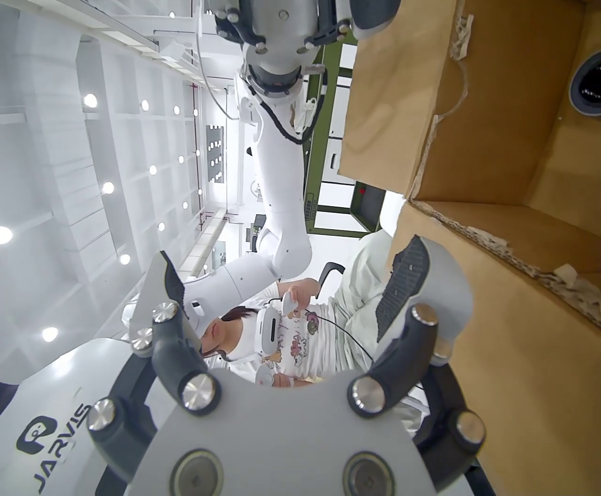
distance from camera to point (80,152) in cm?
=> around 391.5 cm
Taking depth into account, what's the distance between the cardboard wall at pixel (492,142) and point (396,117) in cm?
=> around 10.7 cm
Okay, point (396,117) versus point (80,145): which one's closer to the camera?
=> point (396,117)
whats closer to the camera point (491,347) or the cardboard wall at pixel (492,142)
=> point (491,347)
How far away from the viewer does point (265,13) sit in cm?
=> around 17.4 cm
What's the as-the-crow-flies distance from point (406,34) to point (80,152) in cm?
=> around 563.3 cm
